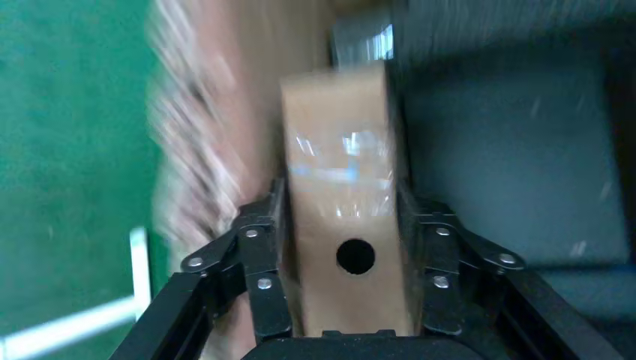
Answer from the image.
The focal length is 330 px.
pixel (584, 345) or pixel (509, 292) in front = pixel (584, 345)
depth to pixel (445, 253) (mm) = 106
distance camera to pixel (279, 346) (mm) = 70
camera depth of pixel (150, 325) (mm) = 81
